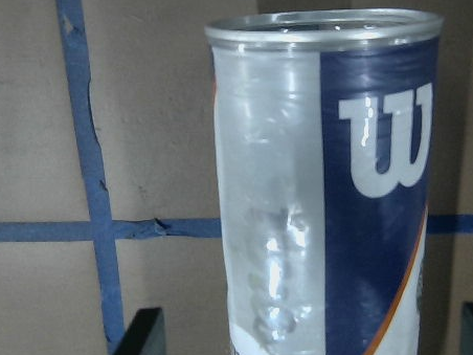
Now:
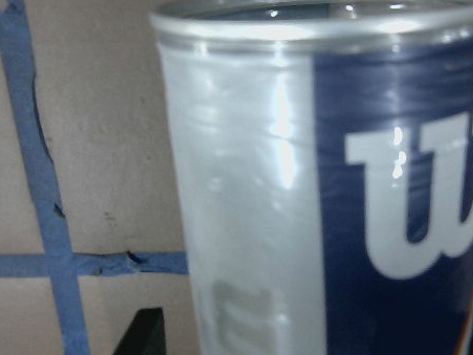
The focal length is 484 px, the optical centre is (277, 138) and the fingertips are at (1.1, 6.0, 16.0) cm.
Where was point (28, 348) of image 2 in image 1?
[72, 301]
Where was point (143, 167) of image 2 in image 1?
[170, 150]
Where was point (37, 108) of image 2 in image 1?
[90, 105]
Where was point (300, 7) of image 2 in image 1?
[301, 27]
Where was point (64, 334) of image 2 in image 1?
[102, 289]
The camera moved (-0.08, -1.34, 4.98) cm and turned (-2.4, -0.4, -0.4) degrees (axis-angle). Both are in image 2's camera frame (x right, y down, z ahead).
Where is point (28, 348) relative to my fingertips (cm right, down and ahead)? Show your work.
Match in image 1: (72, 301)
Lens distortion: small
With the camera's turn undone = (72, 301) rotated by (2.4, 0.4, 0.4) degrees = (78, 277)
Disparity in y = 277 - 348 = -71 px
Pixels from centre = 277 - 138 = 139 px
Depth = (focal length × move down - pixels from centre × move ahead) / disparity = (484 × (-1.34) - 139 × 4.98) / (-71) = (-648.56 - 692.22) / (-71) = -1340.78 / (-71) = 18.9 cm
Right of the camera = (x - centre x) × depth / focal length = (28 - 277) × 18.9 / 484 = -9.7 cm
Down from the camera = (y - centre y) × depth / focal length = (348 - 138) × 18.9 / 484 = 8.2 cm
Offset = (right, down, depth) - fingertips = (-9.7, 8.2, 18.9) - (1.1, 6.0, 16.0) = (-10.8, 2.2, 2.9) cm
If I closed now, would that point be between the fingertips? no
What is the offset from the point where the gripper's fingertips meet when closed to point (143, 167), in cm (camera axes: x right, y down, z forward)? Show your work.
Match in image 1: (170, 150)
Lens distortion: small
With the camera's turn undone = (170, 150) rotated by (2.4, 0.4, 0.4) degrees = (174, 129)
Disparity in y = 129 - 167 = -38 px
Pixels from centre = 129 - 138 = -9 px
Depth = (focal length × move down - pixels from centre × move ahead) / disparity = (484 × (-1.34) - (-9) × 4.98) / (-38) = (-648.56 - (-44.82)) / (-38) = -603.74 / (-38) = 15.9 cm
Right of the camera = (x - centre x) × depth / focal length = (143 - 277) × 15.9 / 484 = -4.4 cm
Down from the camera = (y - centre y) × depth / focal length = (167 - 138) × 15.9 / 484 = 1.0 cm
Offset = (right, down, depth) - fingertips = (-4.4, 1.0, 15.9) - (1.1, 6.0, 16.0) = (-5.5, -5.0, -0.1) cm
If I closed now, would that point be between the fingertips? no
